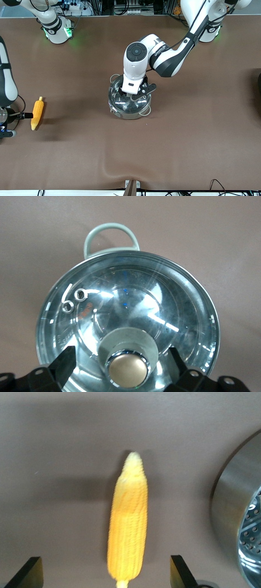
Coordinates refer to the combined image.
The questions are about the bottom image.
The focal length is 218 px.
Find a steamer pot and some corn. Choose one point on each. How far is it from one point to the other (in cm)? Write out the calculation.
Steamer pot: pixel (255, 523), depth ≈ 29.8 cm
Corn: pixel (128, 523), depth ≈ 26.4 cm
Difference across the image ≈ 17.7 cm
Depth difference = 29.8 - 26.4 = 3.4 cm
Distance = √(difference across the image² + depth difference²) = √(17.7² + 3.4²) = 18.0 cm
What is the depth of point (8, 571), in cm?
34.1
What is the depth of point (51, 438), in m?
0.270
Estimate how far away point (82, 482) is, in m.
0.290
